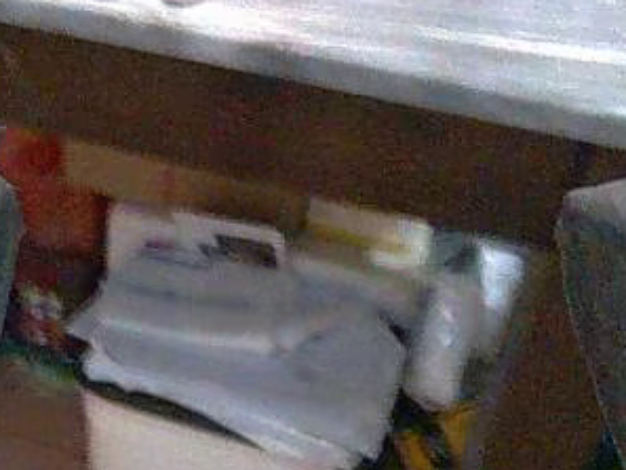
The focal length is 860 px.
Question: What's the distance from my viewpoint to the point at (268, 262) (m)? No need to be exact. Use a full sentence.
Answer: Relative to the camera, the point at (268, 262) sits at a depth of 1.01 m.

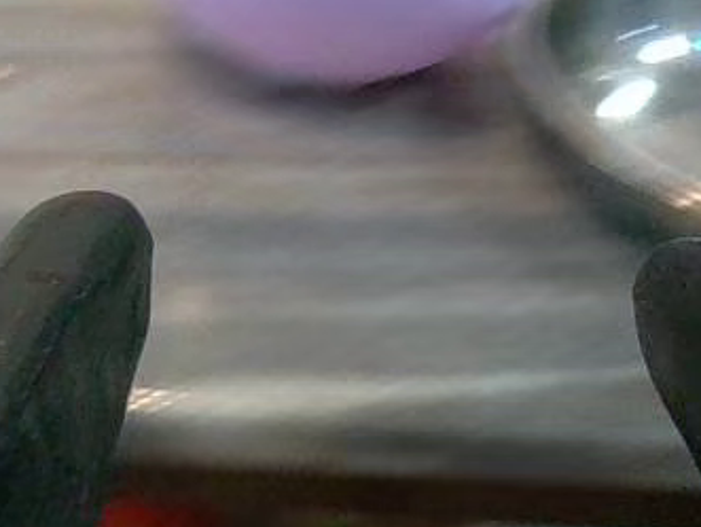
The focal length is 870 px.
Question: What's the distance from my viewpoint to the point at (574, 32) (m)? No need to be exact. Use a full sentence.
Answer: Relative to the camera, the point at (574, 32) sits at a depth of 0.24 m.

